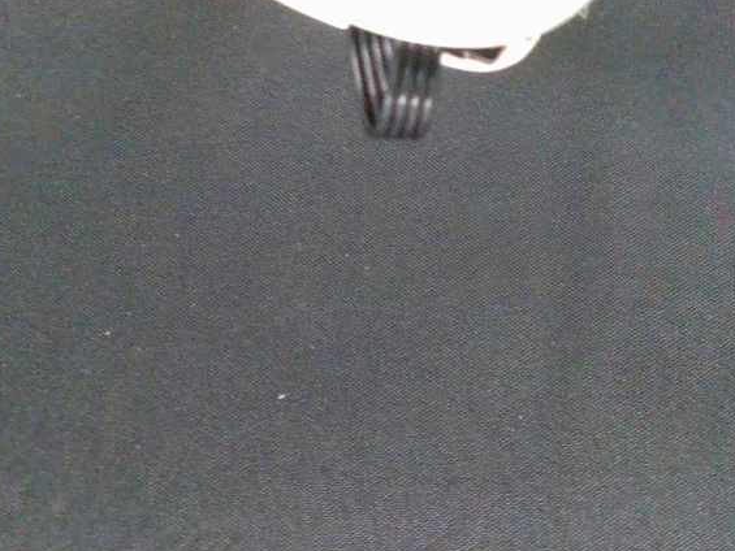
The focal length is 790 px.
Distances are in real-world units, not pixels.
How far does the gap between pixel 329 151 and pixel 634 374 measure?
0.097m

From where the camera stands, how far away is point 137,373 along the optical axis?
0.192 meters

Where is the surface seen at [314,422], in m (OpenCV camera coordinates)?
(-0.013, 0.036, 0.194)

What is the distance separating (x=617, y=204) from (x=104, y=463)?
0.473ft

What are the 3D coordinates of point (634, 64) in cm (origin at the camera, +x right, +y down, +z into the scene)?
(7.2, -5.7, 21.7)

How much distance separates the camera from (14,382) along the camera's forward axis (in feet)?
0.621

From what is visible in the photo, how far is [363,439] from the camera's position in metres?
0.195

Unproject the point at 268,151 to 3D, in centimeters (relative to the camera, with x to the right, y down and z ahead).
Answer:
(-2.5, -3.2, 20.4)

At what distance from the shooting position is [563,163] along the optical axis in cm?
21.1

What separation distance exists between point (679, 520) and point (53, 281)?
0.541 ft

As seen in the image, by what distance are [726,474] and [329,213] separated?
120mm

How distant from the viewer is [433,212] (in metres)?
0.205

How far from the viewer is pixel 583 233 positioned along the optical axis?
8.21 inches

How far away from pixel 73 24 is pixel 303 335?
98 mm

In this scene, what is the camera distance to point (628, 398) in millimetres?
203

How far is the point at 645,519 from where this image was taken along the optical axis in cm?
19.8

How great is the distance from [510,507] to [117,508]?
0.094 m

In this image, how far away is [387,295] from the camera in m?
0.201
